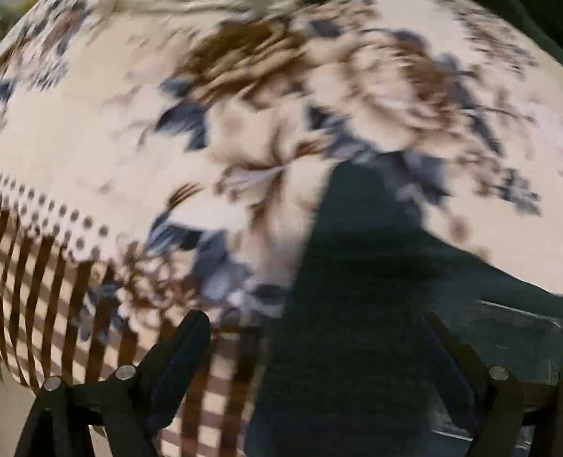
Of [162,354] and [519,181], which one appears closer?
[162,354]

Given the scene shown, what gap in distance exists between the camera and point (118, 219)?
0.198 m

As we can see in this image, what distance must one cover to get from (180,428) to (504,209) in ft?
1.084

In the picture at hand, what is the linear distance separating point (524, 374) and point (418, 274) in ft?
0.497

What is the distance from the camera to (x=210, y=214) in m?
0.202

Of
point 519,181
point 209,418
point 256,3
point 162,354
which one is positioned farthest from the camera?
point 256,3

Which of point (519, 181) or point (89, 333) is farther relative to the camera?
point (519, 181)

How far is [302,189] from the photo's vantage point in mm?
210

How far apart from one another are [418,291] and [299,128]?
6.20 inches

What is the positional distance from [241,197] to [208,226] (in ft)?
0.104

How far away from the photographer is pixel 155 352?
0.255 feet

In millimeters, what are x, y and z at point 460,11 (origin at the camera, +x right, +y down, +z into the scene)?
(294, -382, 311)

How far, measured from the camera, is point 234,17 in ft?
0.887

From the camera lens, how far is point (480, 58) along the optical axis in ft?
0.896

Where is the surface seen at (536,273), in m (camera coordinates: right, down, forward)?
(0.245, 0.043, 0.191)

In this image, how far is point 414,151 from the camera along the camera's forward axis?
0.222 metres

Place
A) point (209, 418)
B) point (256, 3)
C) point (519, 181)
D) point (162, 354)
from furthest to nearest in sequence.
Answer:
point (256, 3) > point (519, 181) > point (209, 418) > point (162, 354)

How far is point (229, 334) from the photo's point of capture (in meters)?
0.179

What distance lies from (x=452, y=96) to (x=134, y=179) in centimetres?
32.3

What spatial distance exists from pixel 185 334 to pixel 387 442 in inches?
6.48

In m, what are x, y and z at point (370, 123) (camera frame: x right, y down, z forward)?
(0.076, -0.092, 0.229)

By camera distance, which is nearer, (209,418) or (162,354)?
(162,354)

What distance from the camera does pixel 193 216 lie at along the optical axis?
7.92 inches
